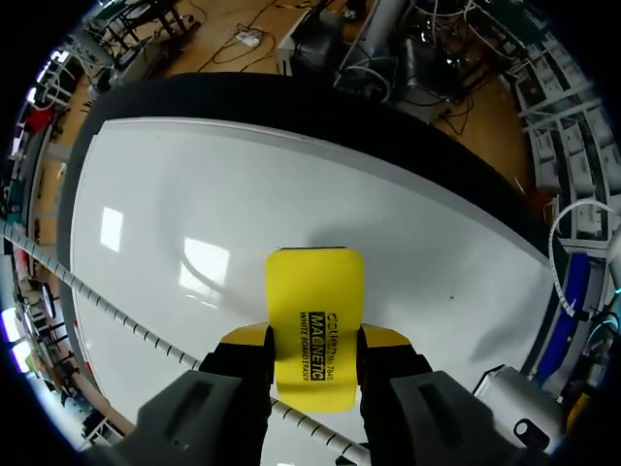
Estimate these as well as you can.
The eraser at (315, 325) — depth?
9.3 cm.
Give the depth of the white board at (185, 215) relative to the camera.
15.4 cm.
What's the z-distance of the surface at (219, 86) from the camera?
15.2 cm.
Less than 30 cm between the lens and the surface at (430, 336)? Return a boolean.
True
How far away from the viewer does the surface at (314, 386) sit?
8.9 cm.
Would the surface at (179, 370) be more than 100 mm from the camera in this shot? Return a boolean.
True
